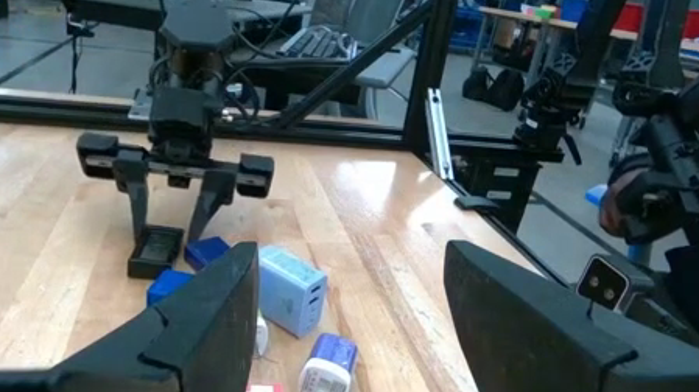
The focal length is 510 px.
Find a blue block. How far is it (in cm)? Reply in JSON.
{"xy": [196, 252], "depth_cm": 41.7}
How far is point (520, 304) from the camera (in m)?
0.075
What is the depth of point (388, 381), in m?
0.331
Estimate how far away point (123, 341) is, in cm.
6.5
